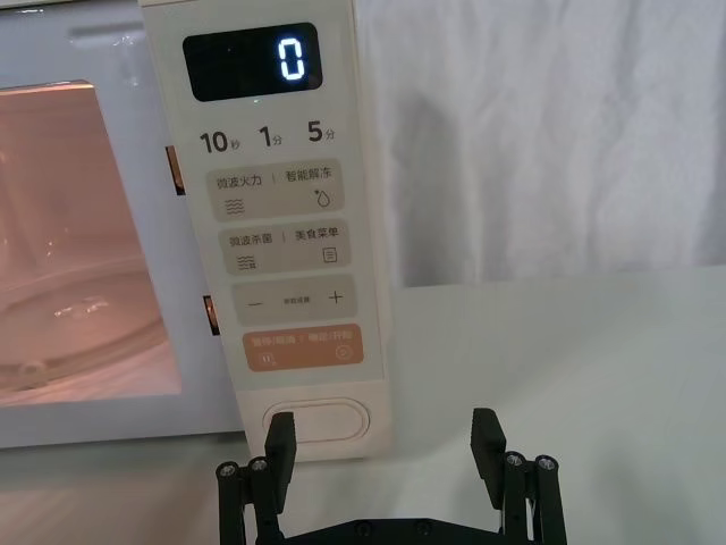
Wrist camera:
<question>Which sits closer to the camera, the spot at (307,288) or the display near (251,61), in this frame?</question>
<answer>The display near (251,61).</answer>
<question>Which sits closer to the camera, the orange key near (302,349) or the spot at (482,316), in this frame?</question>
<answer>The orange key near (302,349).</answer>
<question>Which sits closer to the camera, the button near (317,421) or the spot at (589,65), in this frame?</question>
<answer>The button near (317,421).</answer>
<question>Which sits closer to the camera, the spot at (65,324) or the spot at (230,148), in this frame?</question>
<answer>The spot at (230,148).</answer>
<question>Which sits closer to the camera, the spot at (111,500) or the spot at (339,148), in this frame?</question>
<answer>The spot at (339,148).</answer>
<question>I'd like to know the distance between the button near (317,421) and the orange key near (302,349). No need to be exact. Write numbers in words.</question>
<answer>Two inches.</answer>
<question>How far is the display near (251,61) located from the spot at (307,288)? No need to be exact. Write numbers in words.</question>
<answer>Four inches.</answer>
